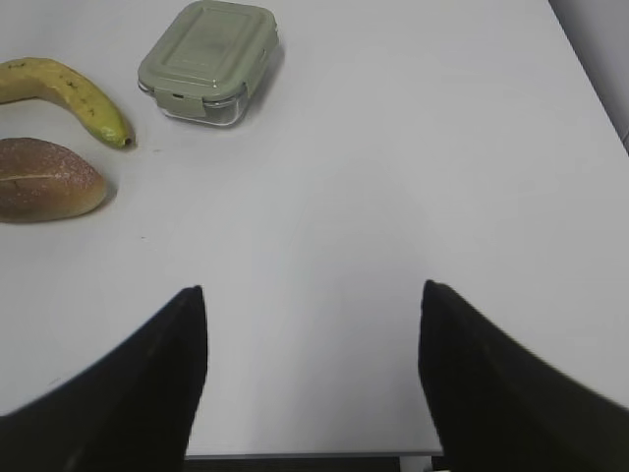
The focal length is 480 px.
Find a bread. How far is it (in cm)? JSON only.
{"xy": [45, 179], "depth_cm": 37.8}
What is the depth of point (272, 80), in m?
0.517
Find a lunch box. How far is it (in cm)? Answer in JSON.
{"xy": [208, 60], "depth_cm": 44.4}
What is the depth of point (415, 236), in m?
0.403
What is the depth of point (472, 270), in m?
0.384
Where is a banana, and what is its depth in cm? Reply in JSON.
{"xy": [69, 89], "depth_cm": 46.0}
